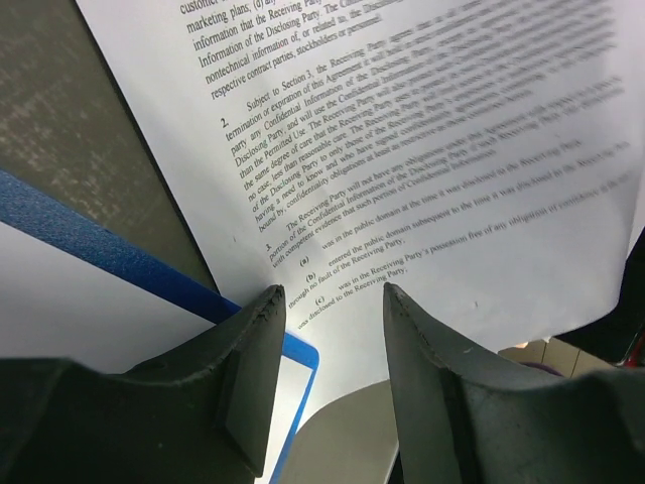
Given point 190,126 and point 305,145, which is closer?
point 190,126

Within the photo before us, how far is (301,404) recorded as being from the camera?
178mm

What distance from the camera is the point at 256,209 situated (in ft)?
0.42

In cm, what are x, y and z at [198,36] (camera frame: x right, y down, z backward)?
(-3.3, -5.2, -9.9)

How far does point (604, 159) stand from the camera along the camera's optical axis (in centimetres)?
19.0

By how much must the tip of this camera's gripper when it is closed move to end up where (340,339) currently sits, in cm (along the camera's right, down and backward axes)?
(0.5, 2.5, -3.0)

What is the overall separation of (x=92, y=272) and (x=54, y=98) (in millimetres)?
37

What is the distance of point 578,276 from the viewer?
20.1cm

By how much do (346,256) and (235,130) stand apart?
69 mm

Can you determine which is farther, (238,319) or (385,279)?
(385,279)

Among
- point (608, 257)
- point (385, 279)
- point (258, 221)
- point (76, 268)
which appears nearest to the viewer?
point (76, 268)

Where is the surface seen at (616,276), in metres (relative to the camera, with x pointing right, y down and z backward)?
(0.150, 0.018, -0.202)

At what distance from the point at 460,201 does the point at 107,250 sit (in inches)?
5.46

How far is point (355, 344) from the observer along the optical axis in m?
0.18

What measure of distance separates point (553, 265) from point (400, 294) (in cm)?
11.3

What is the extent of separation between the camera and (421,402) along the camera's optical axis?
3.36 inches

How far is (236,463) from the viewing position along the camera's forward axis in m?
0.09

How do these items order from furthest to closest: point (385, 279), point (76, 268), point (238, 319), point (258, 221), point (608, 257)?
1. point (608, 257)
2. point (385, 279)
3. point (258, 221)
4. point (238, 319)
5. point (76, 268)

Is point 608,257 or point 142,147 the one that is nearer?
point 142,147

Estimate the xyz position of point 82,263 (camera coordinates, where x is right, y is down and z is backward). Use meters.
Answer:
(-0.055, 0.005, -0.087)

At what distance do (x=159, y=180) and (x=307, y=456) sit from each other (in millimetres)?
162

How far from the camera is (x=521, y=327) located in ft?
0.66

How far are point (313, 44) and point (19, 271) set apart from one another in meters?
0.10

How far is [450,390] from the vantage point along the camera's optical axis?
2.53 inches

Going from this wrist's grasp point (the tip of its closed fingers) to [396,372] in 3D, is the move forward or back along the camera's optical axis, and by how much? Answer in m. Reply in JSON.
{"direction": "back", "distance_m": 0.032}

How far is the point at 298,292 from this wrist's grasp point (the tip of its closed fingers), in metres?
0.01

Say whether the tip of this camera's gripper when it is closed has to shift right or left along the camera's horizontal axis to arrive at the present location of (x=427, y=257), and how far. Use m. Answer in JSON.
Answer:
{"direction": "right", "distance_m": 0.042}
